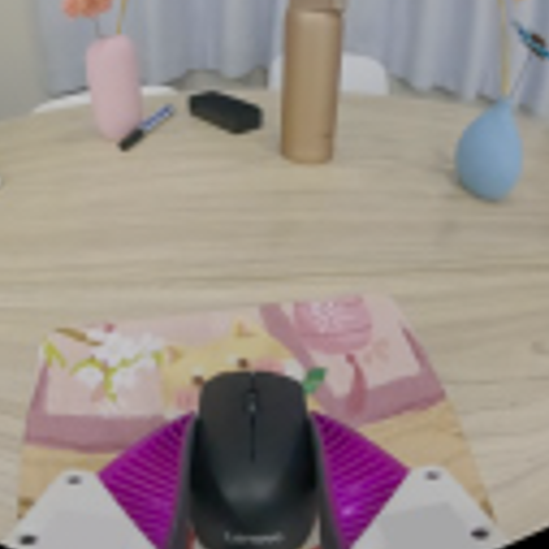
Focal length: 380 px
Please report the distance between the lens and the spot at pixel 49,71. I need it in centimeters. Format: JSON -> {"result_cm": 81.0}
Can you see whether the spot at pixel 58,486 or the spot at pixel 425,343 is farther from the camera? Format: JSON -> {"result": "spot at pixel 425,343"}
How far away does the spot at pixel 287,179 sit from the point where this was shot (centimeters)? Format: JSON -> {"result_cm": 39.9}
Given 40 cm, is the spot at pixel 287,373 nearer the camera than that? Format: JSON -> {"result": true}
